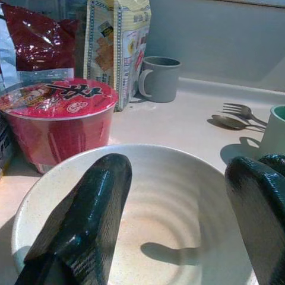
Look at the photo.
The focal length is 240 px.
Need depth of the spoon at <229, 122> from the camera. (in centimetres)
~44.9 cm

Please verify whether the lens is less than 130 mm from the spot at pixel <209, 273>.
no

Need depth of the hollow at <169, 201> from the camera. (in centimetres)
~22.7 cm

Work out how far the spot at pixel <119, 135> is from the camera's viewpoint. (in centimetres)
~39.1 cm

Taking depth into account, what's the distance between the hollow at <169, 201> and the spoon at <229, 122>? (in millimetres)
~280 mm

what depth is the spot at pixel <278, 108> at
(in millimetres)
~334 mm

